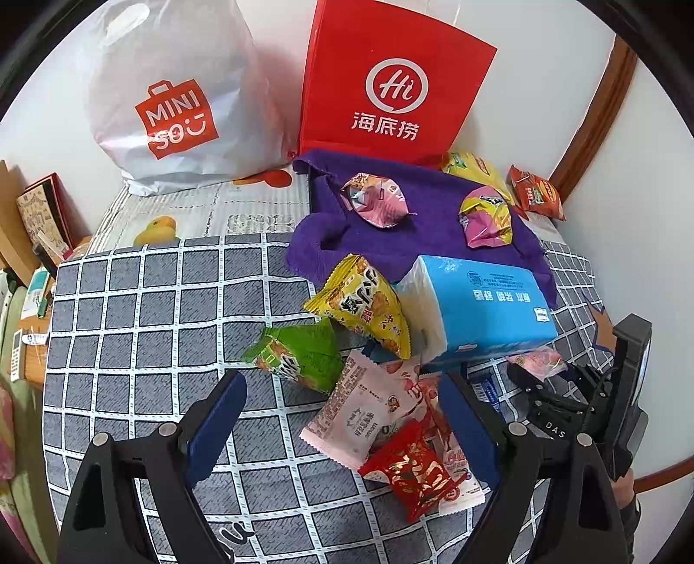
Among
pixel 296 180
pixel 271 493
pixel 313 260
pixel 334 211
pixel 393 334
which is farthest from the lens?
pixel 296 180

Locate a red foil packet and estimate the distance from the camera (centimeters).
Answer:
(412, 467), 14.9 centimeters

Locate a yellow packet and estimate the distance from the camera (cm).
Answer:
(360, 303), 19.4 cm

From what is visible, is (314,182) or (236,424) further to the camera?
(314,182)

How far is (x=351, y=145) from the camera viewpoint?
1.092 feet

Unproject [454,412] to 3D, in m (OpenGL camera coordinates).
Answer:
(0.043, -0.042, -0.089)

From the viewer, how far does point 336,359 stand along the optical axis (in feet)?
0.574

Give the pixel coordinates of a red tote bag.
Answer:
(391, 83)

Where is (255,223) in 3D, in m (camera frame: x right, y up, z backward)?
(-0.098, 0.088, -0.281)

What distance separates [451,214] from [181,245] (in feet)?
1.167

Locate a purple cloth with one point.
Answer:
[412,208]

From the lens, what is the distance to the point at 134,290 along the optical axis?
0.198 meters

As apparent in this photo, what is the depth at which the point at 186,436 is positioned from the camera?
0.063 metres

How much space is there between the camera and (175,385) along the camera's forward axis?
17.1cm

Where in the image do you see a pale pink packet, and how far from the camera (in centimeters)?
[347, 416], 15.8 centimeters

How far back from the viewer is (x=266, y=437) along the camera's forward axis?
0.170 meters

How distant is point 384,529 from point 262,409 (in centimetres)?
13.0

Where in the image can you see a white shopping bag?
(173, 100)

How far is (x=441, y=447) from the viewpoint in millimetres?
168

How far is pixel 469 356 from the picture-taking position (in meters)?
0.208

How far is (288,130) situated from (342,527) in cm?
47.4

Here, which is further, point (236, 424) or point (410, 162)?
point (410, 162)

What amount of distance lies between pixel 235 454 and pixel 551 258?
544 millimetres
